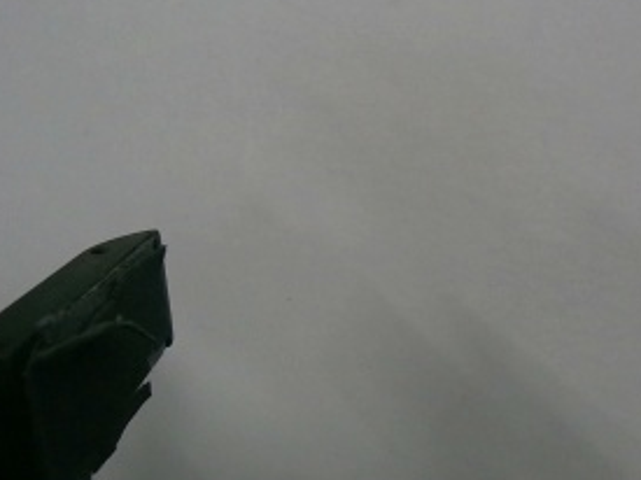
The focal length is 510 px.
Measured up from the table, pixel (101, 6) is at 0.000 m.
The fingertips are 0.037 m off the table.
